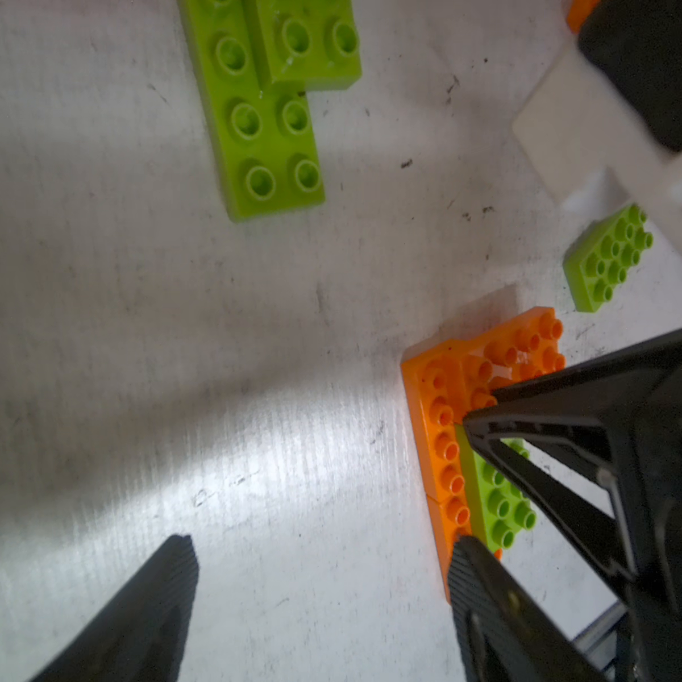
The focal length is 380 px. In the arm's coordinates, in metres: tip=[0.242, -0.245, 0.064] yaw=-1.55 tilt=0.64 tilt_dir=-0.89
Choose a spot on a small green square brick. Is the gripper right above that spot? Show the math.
Small green square brick: at (304, 34)
Going straight down, the gripper lands at: (253, 475)
Offset right in the image ≈ 0.007 m
Offset up in the image ≈ 0.129 m
Image right, in the arm's axes = (cos(yaw), sin(yaw)) = (cos(-1.55), sin(-1.55)) = (0.021, -1.000)
Image up, in the arm's axes = (-sin(yaw), cos(yaw)) = (1.000, 0.021)
Move = offset right · image right + offset up · image up = 0.007 · (0.021, -1.000) + 0.129 · (1.000, 0.021) = (0.129, -0.004) m
Target = tip + move = (0.242, -0.245) + (0.129, -0.004) = (0.371, -0.249) m
Length of the move = √(0.129² + (-0.004)²) = 0.129 m
Lined up (within 0.02 m)? 0.129 ≥ 0.02, so no
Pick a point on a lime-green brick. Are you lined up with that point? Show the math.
Lime-green brick: at (604, 257)
Going straight down, the gripper lands at: (253, 475)
Offset right in the image ≈ 0.197 m
Offset up in the image ≈ 0.082 m
Image right, in the arm's axes = (cos(yaw), sin(yaw)) = (cos(-1.55), sin(-1.55)) = (0.021, -1.000)
Image up, in the arm's axes = (-sin(yaw), cos(yaw)) = (1.000, 0.021)
Move = offset right · image right + offset up · image up = 0.197 · (0.021, -1.000) + 0.082 · (1.000, 0.021) = (0.086, -0.195) m
Target = tip + move = (0.242, -0.245) + (0.086, -0.195) = (0.328, -0.440) m
Length of the move = √(0.086² + (-0.195)²) = 0.213 m
Lined up (within 0.02 m)? 0.213 ≥ 0.02, so no
